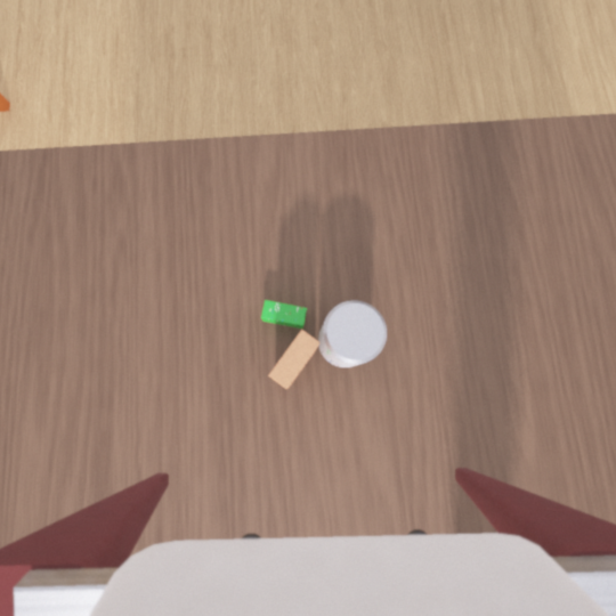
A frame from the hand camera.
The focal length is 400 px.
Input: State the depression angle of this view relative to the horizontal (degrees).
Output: 79°
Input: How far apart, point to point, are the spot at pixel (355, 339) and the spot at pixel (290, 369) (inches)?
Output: 3.3 inches
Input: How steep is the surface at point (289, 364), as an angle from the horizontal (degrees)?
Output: 0°
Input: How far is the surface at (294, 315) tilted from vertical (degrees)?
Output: 90°
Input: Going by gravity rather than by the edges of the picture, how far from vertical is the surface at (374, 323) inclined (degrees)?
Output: 89°
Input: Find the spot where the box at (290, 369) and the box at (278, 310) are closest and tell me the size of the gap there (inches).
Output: 0.7 inches
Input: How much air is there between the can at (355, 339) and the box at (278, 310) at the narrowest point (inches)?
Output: 1.0 inches
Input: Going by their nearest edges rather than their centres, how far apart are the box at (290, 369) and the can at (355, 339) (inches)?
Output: 0.3 inches
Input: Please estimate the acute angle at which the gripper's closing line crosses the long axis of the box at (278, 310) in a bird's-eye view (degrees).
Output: 12°
